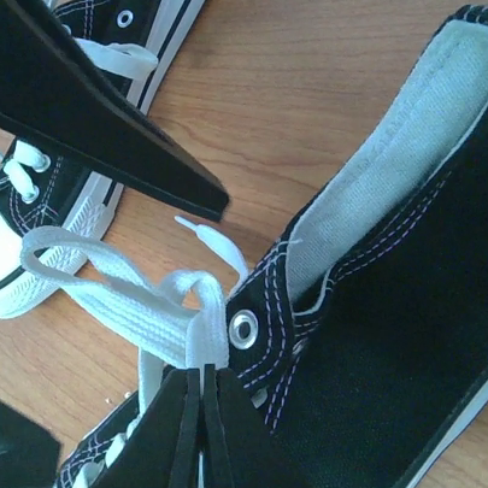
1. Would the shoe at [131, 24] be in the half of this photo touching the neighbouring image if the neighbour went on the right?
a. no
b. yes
a
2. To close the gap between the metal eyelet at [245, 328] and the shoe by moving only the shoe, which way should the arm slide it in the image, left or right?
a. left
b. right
b
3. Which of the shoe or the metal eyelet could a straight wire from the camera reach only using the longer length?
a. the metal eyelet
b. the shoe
b
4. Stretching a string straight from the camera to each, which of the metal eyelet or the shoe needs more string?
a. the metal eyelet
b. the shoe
b
